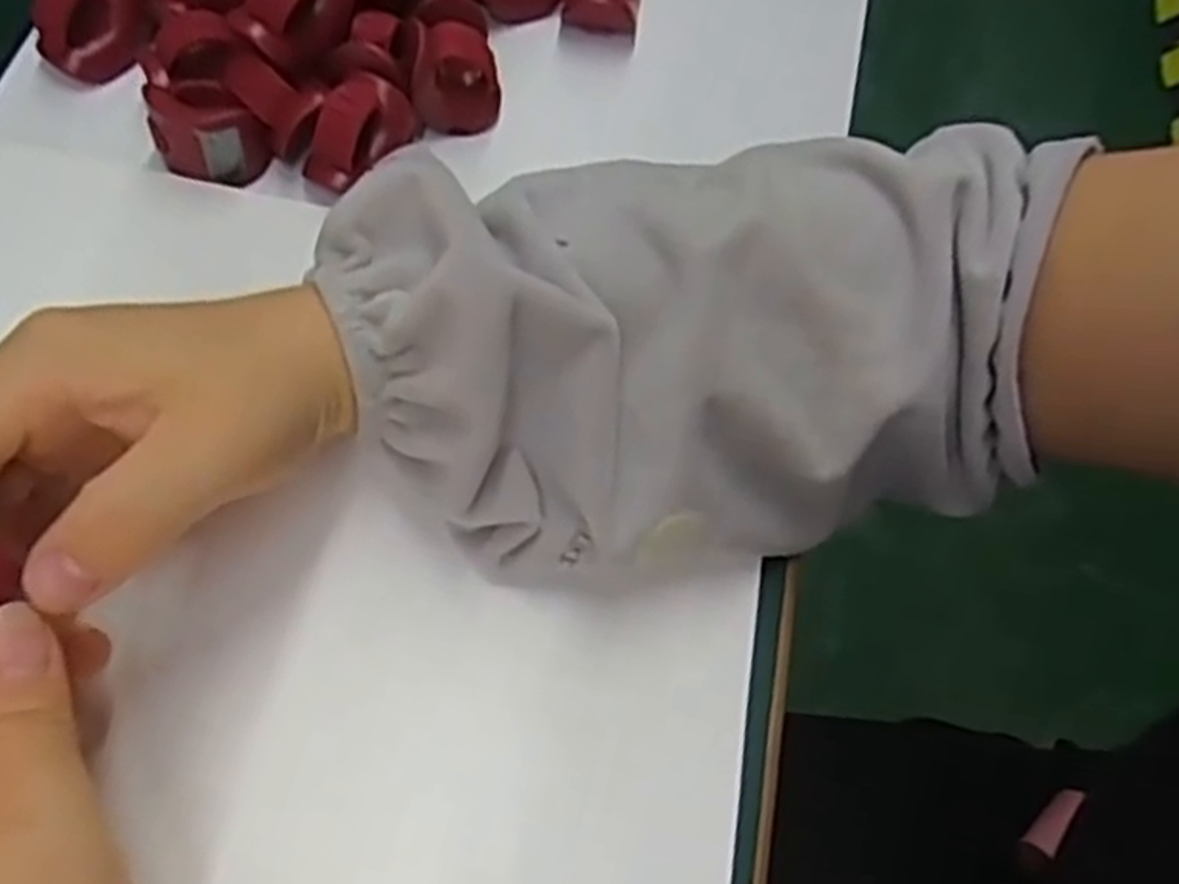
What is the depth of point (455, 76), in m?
0.373
